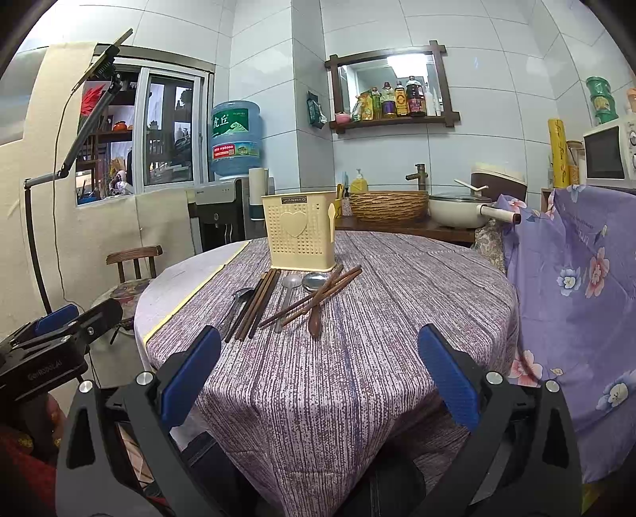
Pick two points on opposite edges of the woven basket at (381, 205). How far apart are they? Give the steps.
True size: about 12.5 cm
Edge pixels: (389, 190), (390, 220)
Size in the image = sqrt((390 - 389)^2 + (220 - 190)^2) = 30 px
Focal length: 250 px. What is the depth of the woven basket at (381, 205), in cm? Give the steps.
Distance from the camera = focal length * true size / size in the image = 250 * 12.5 / 30 = 104.2 cm
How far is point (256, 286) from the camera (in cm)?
40.7
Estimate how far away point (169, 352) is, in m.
0.226
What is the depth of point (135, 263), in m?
0.793
